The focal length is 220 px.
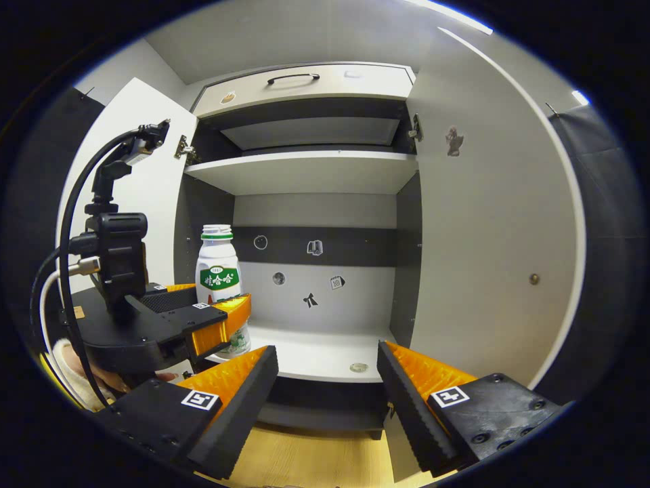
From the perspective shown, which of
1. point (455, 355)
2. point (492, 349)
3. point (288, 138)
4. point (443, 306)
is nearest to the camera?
point (492, 349)

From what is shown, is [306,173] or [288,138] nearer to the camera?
[306,173]

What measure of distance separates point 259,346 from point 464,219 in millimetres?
472

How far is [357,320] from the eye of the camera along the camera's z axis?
56.0 centimetres

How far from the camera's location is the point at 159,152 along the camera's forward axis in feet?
0.929

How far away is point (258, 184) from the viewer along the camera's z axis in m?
0.511

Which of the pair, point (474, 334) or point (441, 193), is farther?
point (441, 193)

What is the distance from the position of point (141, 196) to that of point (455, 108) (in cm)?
48.3

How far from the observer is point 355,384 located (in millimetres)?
530

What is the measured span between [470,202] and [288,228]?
47.8 centimetres

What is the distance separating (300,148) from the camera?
0.615 meters

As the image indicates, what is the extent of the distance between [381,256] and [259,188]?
0.388 m

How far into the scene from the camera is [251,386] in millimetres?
85

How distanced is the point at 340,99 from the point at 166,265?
1.674 ft

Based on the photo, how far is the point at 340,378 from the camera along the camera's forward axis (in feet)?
1.043

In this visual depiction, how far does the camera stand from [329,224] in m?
0.578

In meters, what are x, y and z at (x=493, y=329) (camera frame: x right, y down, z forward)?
(0.138, 0.077, 0.124)

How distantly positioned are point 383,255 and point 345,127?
0.400 meters

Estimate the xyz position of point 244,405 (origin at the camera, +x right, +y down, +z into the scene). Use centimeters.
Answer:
(-3.8, 8.6, 7.0)

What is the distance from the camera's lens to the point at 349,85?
32.7 centimetres

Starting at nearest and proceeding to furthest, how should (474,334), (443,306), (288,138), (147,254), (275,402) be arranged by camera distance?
1. (474,334)
2. (443,306)
3. (147,254)
4. (275,402)
5. (288,138)

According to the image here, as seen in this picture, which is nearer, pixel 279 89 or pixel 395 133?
pixel 279 89

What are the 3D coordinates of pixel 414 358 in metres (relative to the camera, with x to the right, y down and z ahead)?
(0.054, 0.078, 0.106)
